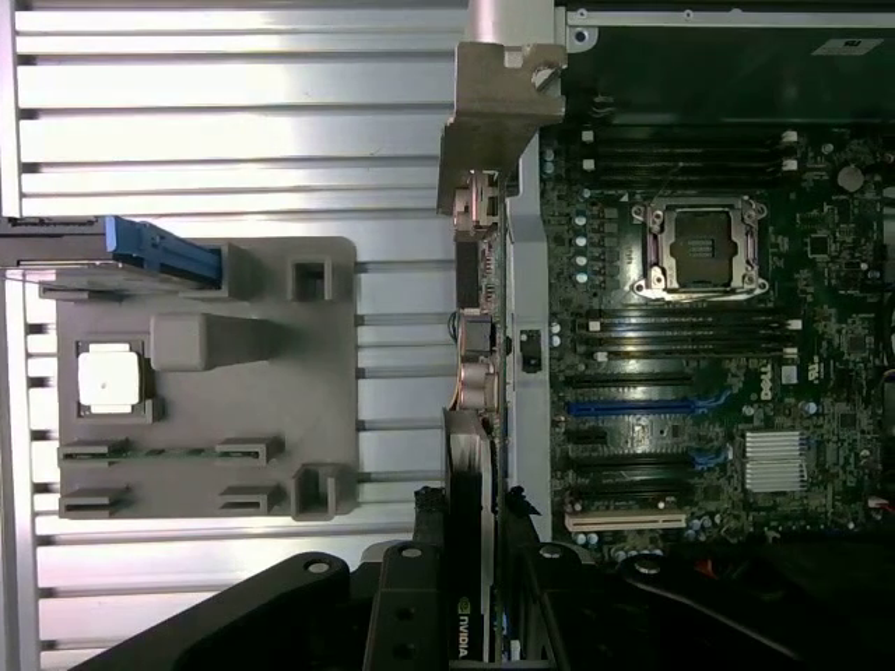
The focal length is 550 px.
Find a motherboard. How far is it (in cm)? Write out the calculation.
Location: (722, 325)
Endpoints: (710, 543), (717, 129)
Span in pixels = √((717 − 710)² + (543 − 129)²) = 414 px
Physical span ≈ 30.7 cm
Distance = focal length × physical span ÷ span in pixels = 550 × 30.7 ÷ 414 = 40.8 cm
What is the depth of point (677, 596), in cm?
9.2
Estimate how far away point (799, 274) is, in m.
0.409
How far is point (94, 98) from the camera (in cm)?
40.8
